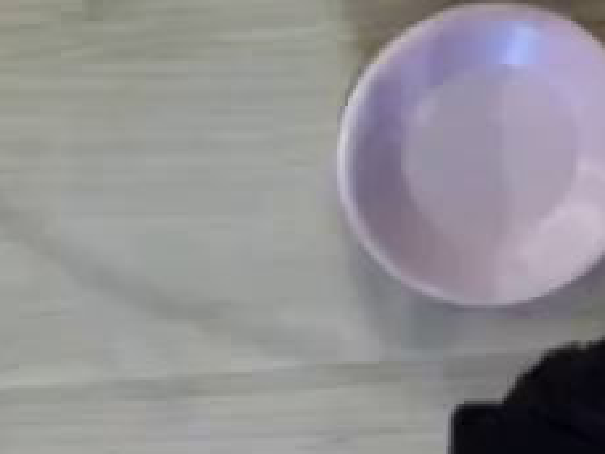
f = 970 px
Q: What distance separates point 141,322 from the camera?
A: about 278 millimeters
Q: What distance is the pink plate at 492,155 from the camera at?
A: about 247 millimeters
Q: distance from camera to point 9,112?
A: about 258 millimeters
